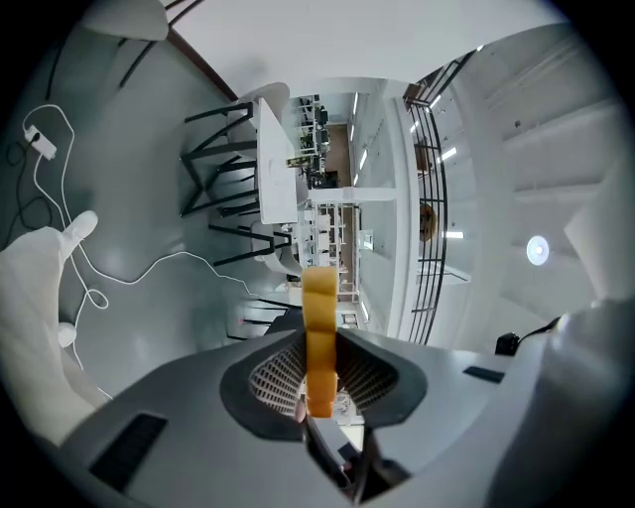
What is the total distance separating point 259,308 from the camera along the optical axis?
1.946m

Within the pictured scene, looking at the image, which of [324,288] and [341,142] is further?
[341,142]

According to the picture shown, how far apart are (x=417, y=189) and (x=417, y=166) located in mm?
754

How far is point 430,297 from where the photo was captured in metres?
3.172

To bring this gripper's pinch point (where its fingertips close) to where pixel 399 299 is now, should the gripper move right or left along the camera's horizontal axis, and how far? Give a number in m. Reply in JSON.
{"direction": "right", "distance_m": 1.790}

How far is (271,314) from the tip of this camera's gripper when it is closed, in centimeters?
251.4

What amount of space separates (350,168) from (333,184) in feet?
3.236

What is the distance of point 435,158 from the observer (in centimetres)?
265.0

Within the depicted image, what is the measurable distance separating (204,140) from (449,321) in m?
6.227

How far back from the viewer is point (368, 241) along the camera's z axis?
118.69 inches

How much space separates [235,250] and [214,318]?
732 mm

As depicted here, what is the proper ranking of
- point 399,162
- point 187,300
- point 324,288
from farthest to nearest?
point 399,162, point 187,300, point 324,288

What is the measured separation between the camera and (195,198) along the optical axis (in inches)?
35.97

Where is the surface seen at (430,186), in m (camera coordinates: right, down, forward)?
(2.540, -1.549, 2.793)

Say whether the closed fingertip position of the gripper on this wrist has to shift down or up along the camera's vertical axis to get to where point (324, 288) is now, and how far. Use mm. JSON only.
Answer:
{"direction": "up", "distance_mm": 30}

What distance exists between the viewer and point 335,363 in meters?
0.098

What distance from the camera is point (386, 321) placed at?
335.3 centimetres

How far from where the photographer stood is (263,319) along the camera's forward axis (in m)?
2.020

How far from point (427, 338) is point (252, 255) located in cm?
474.5

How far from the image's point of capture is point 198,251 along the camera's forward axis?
101.1cm

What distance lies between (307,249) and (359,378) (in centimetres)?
326.2

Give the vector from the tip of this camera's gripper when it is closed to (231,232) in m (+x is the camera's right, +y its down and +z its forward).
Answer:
(-0.695, -0.221, 0.975)

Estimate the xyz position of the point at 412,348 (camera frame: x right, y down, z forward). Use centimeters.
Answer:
(5.1, 5.2, 6.6)

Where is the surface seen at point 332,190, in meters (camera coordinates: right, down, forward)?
(0.274, -1.213, 2.760)

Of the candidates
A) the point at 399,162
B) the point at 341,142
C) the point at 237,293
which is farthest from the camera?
the point at 341,142

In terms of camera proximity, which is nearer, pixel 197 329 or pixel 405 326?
pixel 197 329

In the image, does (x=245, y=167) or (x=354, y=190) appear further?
(x=354, y=190)
